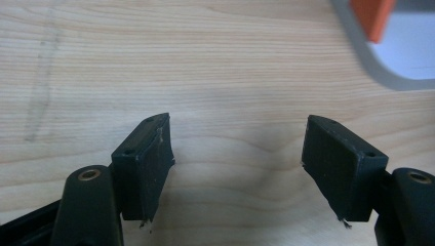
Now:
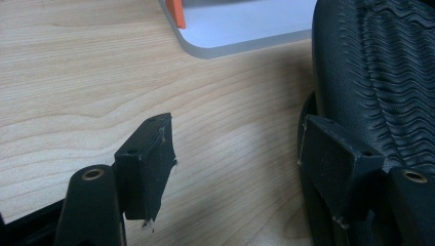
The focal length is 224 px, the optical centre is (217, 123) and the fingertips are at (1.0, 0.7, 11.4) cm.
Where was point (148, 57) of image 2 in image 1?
[322, 74]
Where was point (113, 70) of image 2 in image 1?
[282, 84]
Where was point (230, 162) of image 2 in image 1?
out of view
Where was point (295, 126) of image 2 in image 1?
out of view
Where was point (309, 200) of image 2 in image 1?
out of view
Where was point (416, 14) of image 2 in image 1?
out of view
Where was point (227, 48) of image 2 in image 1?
[428, 82]
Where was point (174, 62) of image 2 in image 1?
[356, 87]
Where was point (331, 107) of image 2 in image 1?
out of view
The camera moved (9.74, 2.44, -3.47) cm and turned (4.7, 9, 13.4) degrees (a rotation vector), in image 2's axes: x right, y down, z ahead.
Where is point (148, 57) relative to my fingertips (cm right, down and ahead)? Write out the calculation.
Same point in image 1: (322, 74)
Lens distortion: small
Corrected for the turn = (322, 74) rotated by (-4.7, -9, -13.4) degrees = (270, 78)
Parallax in x = 270 − 148 = 122 px
Pixels from centre = 270 − 217 = 53 px
Depth = (focal length × move right − pixels from centre × move ahead) ÷ parallax = (224 × 9.74 − 53 × (-3.47)) ÷ 122 = (2181.76 − (-183.91)) ÷ 122 = 2365.67 ÷ 122 = 19.4 cm
Right of the camera = (x − centre x) × depth ÷ focal length = (148 − 217) × 19.4 ÷ 224 = -6.0 cm
Down from the camera = (y − centre y) × depth ÷ focal length = (57 − 123) × 19.4 ÷ 224 = -5.7 cm
From the fingertips = (right, down, depth) − fingertips = (-6.0, -5.7, 19.4) − (1.0, 0.7, 11.4) = (-7.0, -6.4, 8.0) cm
Between the fingers? no
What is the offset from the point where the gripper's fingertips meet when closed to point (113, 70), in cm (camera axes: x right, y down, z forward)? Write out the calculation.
Same point in image 1: (282, 84)
Lens distortion: small
Corrected for the turn = (282, 84) rotated by (-4.7, -9, -13.4) degrees = (237, 94)
Parallax in x = 237 − 113 = 124 px
Pixels from centre = 237 − 217 = 20 px
Depth = (focal length × move right − pixels from centre × move ahead) ÷ parallax = (224 × 9.74 − 20 × (-3.47)) ÷ 124 = (2181.76 − (-69.4)) ÷ 124 = 2251.16 ÷ 124 = 18.2 cm
Right of the camera = (x − centre x) × depth ÷ focal length = (113 − 217) × 18.2 ÷ 224 = -8.4 cm
Down from the camera = (y − centre y) × depth ÷ focal length = (70 − 123) × 18.2 ÷ 224 = -4.3 cm
From the fingertips = (right, down, depth) − fingertips = (-8.4, -4.3, 18.2) − (1.0, 0.7, 11.4) = (-9.4, -5.0, 6.8) cm
Between the fingers? no
